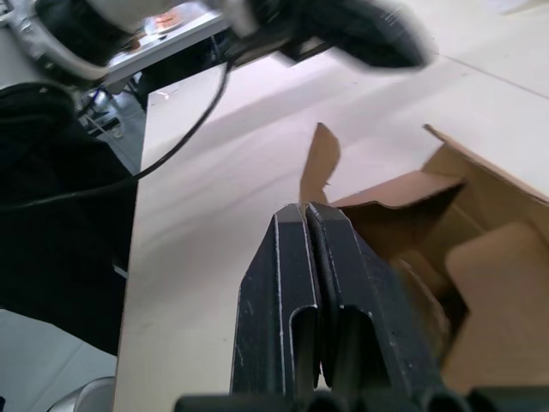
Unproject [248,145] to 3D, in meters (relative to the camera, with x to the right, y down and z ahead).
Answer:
(-0.029, -0.064, 0.371)

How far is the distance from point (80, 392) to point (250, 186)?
247 mm

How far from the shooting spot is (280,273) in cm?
6.3

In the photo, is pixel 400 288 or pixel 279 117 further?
pixel 279 117

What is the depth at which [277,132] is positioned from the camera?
0.372 m

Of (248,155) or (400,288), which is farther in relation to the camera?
(248,155)

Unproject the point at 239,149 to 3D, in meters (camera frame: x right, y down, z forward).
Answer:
(-0.038, -0.059, 0.369)

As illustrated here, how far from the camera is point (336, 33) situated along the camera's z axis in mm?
174

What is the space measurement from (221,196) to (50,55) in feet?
0.557

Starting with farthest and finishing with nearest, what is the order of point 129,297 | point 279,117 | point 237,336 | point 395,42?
1. point 279,117
2. point 129,297
3. point 395,42
4. point 237,336

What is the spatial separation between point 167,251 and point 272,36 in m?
0.193

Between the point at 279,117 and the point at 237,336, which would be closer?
the point at 237,336

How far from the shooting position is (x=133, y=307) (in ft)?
0.850

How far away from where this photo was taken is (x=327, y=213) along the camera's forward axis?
0.082 metres

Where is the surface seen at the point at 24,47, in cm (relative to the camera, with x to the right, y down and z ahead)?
(-17.3, -10.8, 22.9)

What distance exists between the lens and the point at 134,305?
26.0 cm

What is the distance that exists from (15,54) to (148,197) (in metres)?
0.169

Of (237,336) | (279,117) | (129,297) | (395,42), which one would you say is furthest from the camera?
(279,117)

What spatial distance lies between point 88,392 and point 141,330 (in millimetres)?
123

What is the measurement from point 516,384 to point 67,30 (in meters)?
0.302

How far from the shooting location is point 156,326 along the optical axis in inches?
9.40

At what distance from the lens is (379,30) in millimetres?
163

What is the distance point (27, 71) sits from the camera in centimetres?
23.1
